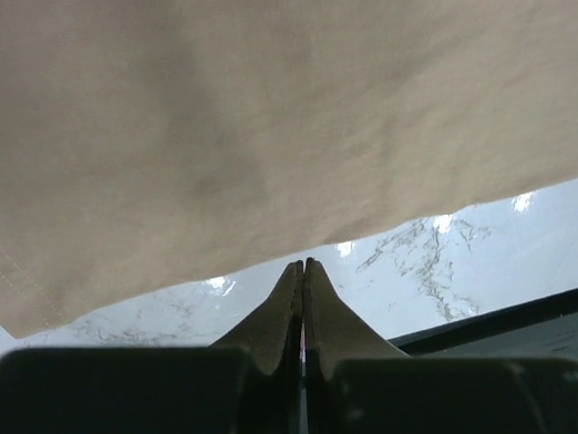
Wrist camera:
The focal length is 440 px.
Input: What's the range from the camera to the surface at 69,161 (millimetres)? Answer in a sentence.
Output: The distance from the camera to the surface at 69,161 is 141 mm.
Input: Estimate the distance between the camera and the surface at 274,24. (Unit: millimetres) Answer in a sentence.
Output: The distance from the camera to the surface at 274,24 is 124 mm.
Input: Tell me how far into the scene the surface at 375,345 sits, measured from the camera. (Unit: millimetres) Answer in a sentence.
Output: The distance between the lens and the surface at 375,345 is 80 mm.
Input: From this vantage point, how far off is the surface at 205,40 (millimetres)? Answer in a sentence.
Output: From the lens, the surface at 205,40 is about 123 mm away.
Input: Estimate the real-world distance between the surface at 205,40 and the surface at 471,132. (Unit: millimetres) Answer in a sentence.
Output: The distance from the surface at 205,40 to the surface at 471,132 is 107 mm.
